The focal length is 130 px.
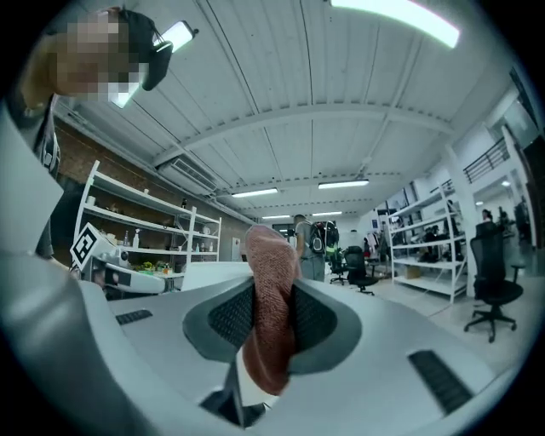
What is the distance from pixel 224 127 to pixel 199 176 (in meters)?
1.486

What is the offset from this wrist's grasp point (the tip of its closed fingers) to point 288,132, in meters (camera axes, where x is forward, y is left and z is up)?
(1.701, -0.242, 1.379)

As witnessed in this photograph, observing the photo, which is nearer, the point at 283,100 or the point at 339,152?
the point at 283,100

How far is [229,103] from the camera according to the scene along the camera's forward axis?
4.292 ft

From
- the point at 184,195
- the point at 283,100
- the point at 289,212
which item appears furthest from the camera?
the point at 289,212

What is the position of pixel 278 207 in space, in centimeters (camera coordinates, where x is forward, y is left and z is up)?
(470.3, -20.4, 34.1)

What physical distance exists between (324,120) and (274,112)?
28.65 inches

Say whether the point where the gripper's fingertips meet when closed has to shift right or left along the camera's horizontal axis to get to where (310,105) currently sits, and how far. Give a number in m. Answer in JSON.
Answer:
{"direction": "right", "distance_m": 0.478}

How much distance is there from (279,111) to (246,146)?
942mm

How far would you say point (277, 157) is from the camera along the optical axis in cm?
239.7

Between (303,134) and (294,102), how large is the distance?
0.581 meters

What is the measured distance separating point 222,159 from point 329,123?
6.802ft

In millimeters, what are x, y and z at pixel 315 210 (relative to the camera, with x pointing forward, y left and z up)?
(4438, -1497, 209)

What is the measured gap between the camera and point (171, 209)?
2232 millimetres

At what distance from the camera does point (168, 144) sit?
5.947 feet

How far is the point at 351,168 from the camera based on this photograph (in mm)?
2534

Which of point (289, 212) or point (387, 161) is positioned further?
point (289, 212)

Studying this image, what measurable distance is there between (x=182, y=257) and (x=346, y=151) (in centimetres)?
408.3

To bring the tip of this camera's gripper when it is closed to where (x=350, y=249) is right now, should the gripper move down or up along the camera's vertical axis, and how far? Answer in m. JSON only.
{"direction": "down", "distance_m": 0.663}

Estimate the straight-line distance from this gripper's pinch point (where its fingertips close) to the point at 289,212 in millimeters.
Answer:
4521

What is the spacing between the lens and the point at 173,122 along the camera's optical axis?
1.419m

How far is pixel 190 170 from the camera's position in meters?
2.362

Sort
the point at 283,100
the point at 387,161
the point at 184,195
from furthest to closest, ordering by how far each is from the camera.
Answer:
the point at 184,195 > the point at 387,161 > the point at 283,100

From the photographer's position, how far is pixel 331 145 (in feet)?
6.485

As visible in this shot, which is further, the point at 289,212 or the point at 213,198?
the point at 289,212

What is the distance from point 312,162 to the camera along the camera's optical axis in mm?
2479

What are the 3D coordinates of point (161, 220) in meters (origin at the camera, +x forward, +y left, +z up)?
(2.274, 2.424, -0.076)
